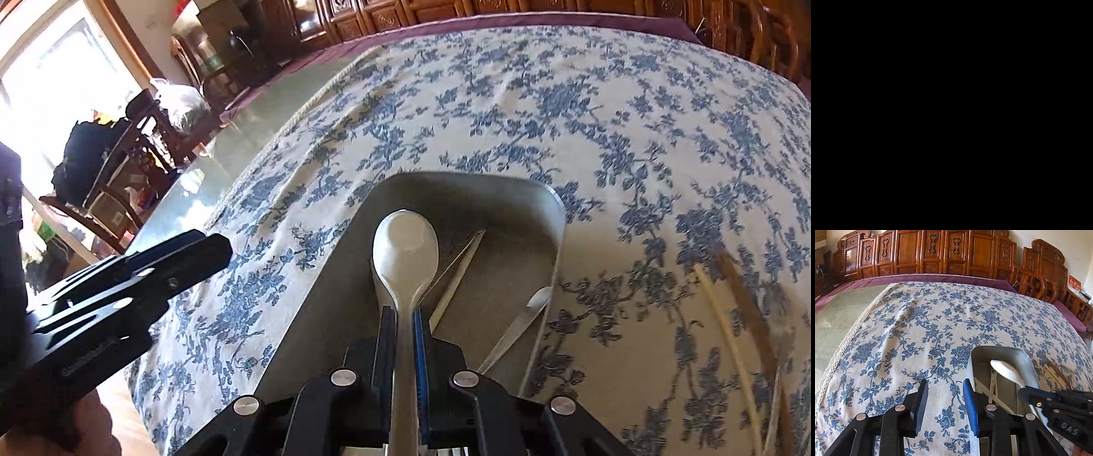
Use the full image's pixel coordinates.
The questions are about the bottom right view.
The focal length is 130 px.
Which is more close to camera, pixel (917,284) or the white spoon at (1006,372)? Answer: The white spoon at (1006,372).
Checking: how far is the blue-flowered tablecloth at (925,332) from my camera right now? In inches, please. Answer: Approx. 13.0 in.
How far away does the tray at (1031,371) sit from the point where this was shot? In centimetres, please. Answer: Approx. 21.6 cm.
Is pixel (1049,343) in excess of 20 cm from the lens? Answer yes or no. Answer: Yes.
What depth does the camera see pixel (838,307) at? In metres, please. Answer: Approx. 0.412 m.
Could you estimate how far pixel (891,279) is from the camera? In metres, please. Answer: Approx. 0.981 m.
